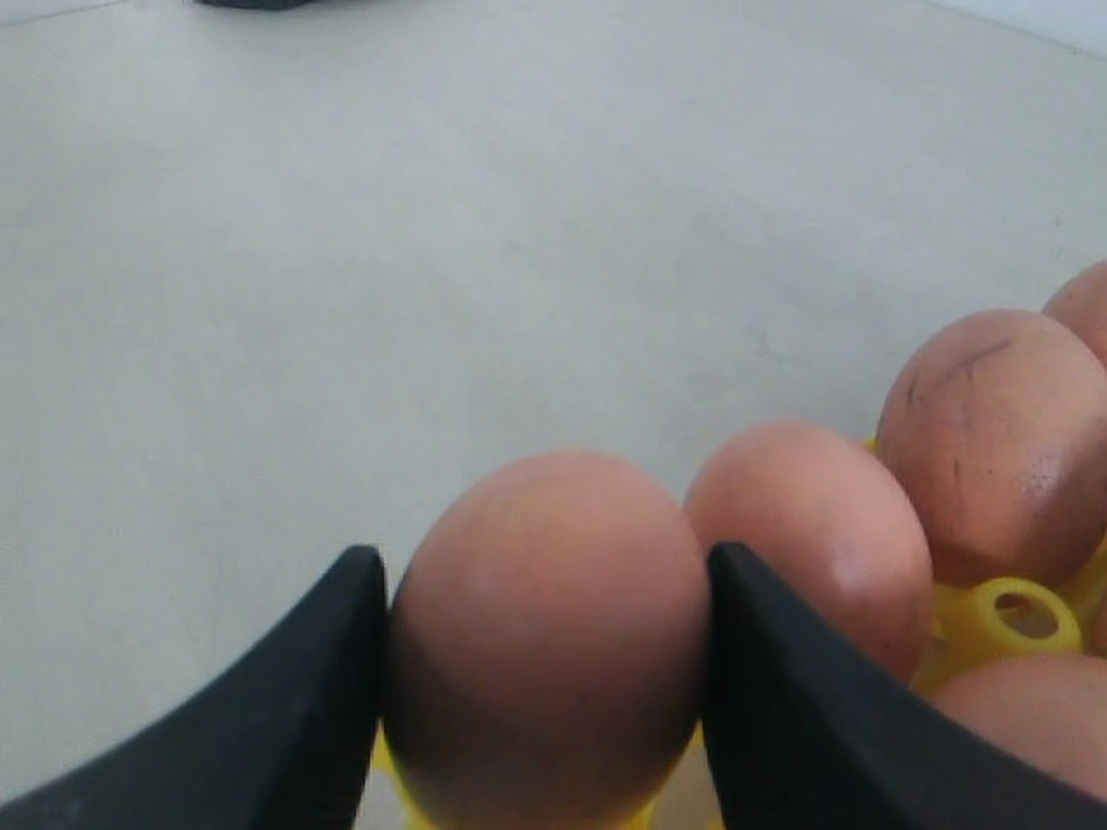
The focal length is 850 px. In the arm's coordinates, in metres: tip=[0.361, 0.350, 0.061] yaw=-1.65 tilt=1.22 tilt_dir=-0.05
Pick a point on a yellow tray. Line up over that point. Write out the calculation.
Yellow tray: pixel (1021, 609)
Going straight down, the gripper lands at: (546, 606)
Offset right in the picture ≈ 0.078 m
Offset up in the picture ≈ 0.013 m
Picture right, in the arm's axes = (cos(yaw), sin(yaw)) = (cos(-1.65), sin(-1.65)) = (-0.079, -0.997)
Picture up, in the arm's axes = (-sin(yaw), cos(yaw)) = (0.997, -0.079)
Move = offset right × picture right + offset up × picture up = 0.078 × (-0.079, -0.997) + 0.013 × (0.997, -0.079) = (0.007, -0.079) m
Goal = tip + move = (0.361, 0.350) + (0.007, -0.079) = (0.368, 0.271) m
Distance to move = √(0.007² + (-0.079)²) = 0.079 m
Lined up to begin with (within 0.02 m)? 0.079 ≥ 0.02, so no
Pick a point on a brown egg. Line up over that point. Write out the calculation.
Brown egg: pixel (545, 657)
Going straight down, the gripper lands at: (546, 606)
Offset right in the picture ≈ 0.001 m
Offset up in the picture ≈ -0.020 m
Picture right, in the arm's axes = (cos(yaw), sin(yaw)) = (cos(-1.65), sin(-1.65)) = (-0.079, -0.997)
Picture up, in the arm's axes = (-sin(yaw), cos(yaw)) = (0.997, -0.079)
Move = offset right × picture right + offset up × picture up = 0.001 × (-0.079, -0.997) + (-0.020) × (0.997, -0.079) = (-0.020, 0.001) m
Goal = tip + move = (0.361, 0.350) + (-0.020, 0.001) = (0.341, 0.351) m
Distance to move = √((-0.020)² + 0.001²) = 0.02002 m
Lined up to begin with (within 0.02 m)? 0.02002 ≥ 0.02, so no
